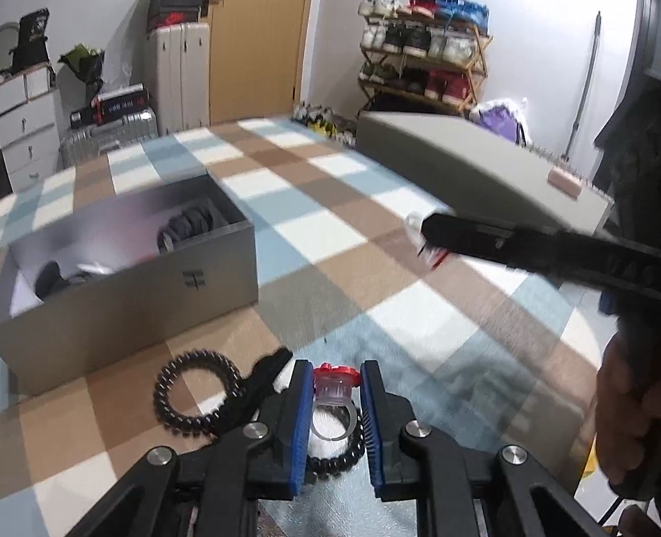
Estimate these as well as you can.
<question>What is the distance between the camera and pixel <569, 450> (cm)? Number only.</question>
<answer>14.0</answer>
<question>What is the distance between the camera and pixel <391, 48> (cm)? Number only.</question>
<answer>125.0</answer>
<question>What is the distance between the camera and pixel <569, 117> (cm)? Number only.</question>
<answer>98.5</answer>
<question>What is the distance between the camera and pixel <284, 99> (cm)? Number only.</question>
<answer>223.6</answer>
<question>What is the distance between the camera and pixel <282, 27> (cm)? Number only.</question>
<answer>181.3</answer>
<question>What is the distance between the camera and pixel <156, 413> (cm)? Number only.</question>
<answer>14.3</answer>
